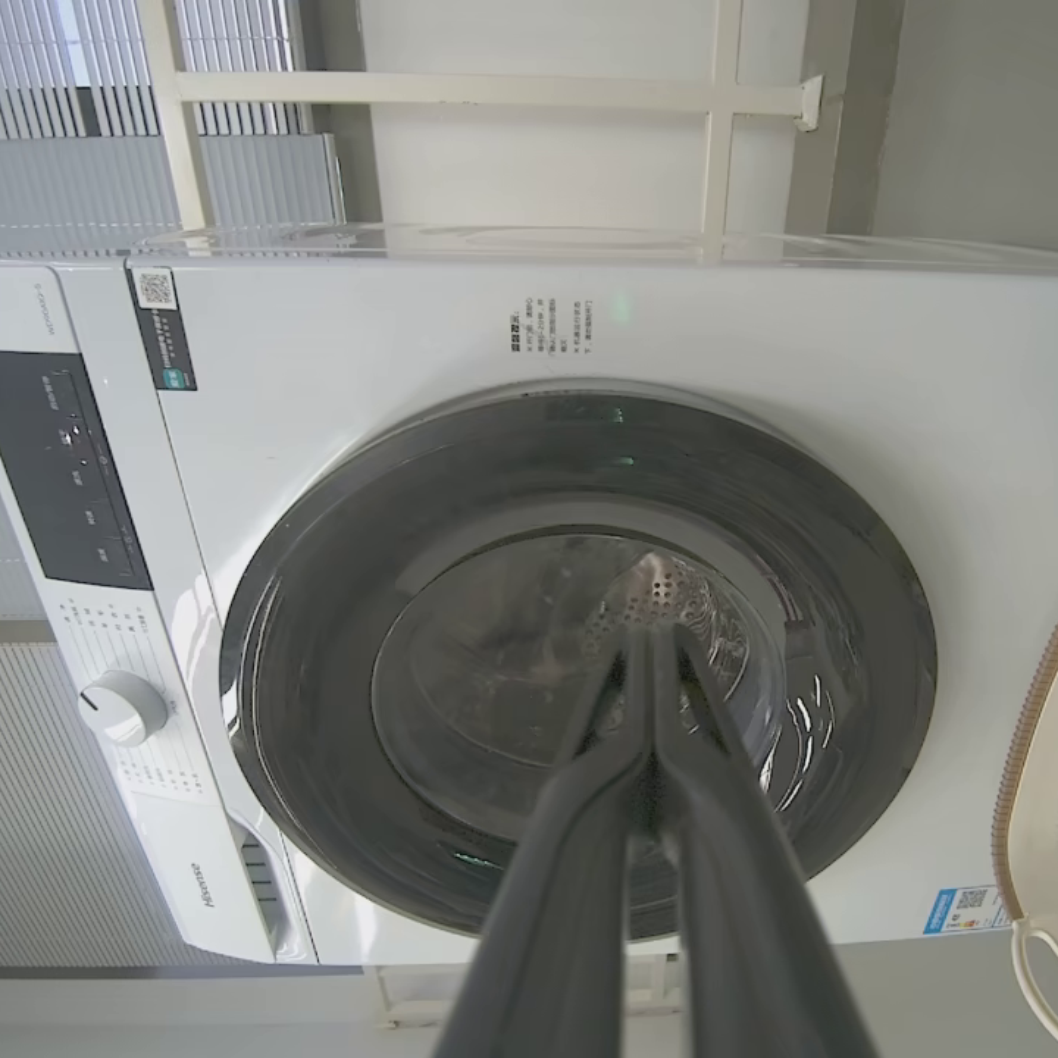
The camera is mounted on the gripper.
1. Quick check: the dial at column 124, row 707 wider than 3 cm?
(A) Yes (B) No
(A)
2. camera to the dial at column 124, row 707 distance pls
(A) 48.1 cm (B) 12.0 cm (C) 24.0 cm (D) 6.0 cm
(A)
